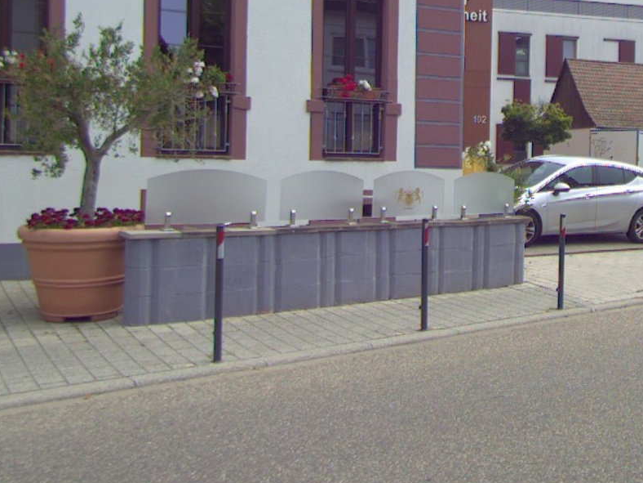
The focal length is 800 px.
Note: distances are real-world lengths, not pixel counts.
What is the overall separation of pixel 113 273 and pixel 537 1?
50.9 meters

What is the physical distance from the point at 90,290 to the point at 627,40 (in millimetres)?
51177

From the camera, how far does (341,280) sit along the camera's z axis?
28.7ft

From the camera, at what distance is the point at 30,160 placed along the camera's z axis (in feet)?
32.7

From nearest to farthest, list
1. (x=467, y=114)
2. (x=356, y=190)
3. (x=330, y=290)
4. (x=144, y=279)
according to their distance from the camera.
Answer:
(x=144, y=279) < (x=330, y=290) < (x=356, y=190) < (x=467, y=114)

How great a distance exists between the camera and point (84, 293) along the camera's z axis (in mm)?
7837

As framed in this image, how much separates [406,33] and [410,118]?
3.90ft

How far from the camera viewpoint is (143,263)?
301 inches

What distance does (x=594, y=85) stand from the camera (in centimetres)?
3912

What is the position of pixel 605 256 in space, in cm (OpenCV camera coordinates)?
(421, 23, 1151)

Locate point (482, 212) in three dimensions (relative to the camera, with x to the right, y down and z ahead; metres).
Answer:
(1.96, -0.34, 9.65)

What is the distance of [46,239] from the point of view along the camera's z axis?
763 cm

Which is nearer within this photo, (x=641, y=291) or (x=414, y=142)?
(x=641, y=291)

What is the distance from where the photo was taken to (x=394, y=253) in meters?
9.08

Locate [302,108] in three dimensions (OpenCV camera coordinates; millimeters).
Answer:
(-242, -1717, 10838)

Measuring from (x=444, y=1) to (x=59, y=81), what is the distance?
19.1ft

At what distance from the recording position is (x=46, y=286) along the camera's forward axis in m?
7.82

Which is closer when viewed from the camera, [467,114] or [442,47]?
[442,47]

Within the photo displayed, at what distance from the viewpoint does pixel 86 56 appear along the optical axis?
8.33 m

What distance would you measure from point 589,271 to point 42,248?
6.51 metres

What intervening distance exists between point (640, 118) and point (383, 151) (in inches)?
1209

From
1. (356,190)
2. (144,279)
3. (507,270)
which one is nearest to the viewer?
(144,279)

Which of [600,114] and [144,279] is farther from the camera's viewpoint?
[600,114]
